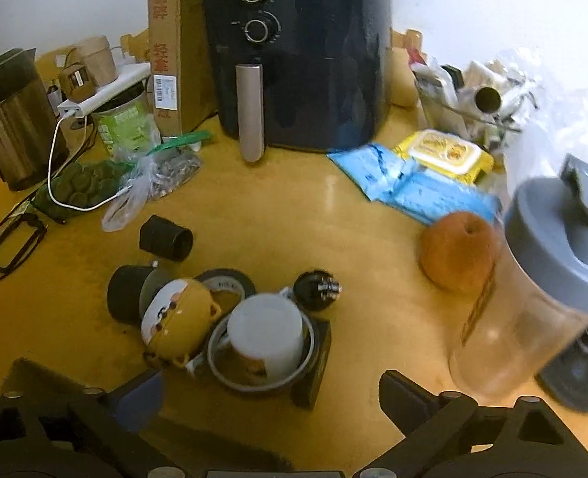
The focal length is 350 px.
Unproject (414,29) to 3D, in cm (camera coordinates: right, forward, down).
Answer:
(24.5, 61.4, -43.0)

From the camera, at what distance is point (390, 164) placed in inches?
18.06

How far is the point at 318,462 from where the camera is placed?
0.763 feet

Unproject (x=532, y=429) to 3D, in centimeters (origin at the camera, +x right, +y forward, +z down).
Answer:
(6.4, 7.0, 4.7)

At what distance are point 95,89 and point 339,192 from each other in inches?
15.24

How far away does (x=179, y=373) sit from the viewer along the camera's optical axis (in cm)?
29.0

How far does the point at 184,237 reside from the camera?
0.380 metres

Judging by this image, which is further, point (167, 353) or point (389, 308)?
point (389, 308)

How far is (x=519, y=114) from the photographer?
1.395ft

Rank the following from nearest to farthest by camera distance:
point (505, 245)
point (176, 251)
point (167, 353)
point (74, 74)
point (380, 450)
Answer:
point (505, 245)
point (380, 450)
point (167, 353)
point (176, 251)
point (74, 74)

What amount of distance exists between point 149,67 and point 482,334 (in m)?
0.592

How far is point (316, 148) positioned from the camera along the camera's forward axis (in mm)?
518

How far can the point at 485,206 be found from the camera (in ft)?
1.231

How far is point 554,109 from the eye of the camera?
0.293 m

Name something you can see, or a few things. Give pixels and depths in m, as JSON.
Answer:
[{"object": "white-lidded jar", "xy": [265, 333], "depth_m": 0.249}, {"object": "air fryer", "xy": [297, 49], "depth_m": 0.414}]

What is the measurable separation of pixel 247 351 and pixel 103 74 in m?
0.472

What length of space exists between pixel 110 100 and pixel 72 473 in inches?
22.56

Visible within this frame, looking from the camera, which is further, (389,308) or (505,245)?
(389,308)
